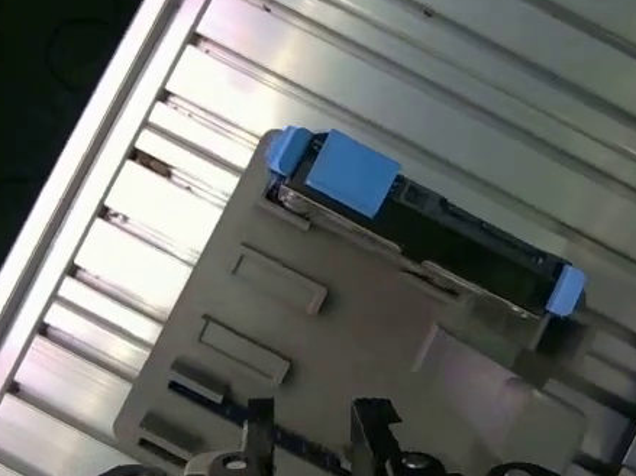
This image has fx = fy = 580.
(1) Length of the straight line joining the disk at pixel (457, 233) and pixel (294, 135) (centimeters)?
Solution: My estimate is 6.5 cm.
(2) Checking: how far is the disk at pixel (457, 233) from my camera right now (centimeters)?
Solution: Estimated at 19.9 cm.
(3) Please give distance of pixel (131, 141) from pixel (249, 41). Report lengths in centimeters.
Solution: Straight line: 9.6 cm.
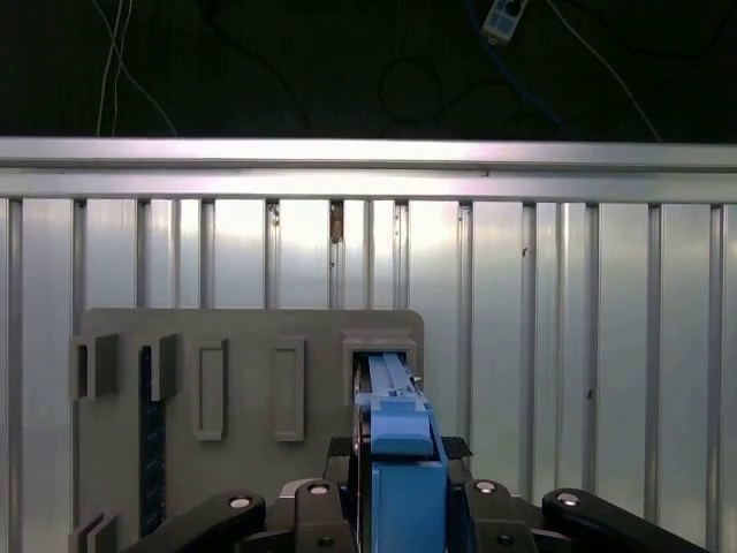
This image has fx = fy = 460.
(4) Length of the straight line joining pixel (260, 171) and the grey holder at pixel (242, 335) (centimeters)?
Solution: My estimate is 10.2 cm.
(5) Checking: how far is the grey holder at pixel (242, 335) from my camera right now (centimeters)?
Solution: Estimated at 27.5 cm.
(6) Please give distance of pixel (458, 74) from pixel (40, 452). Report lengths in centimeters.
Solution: Straight line: 110.8 cm.
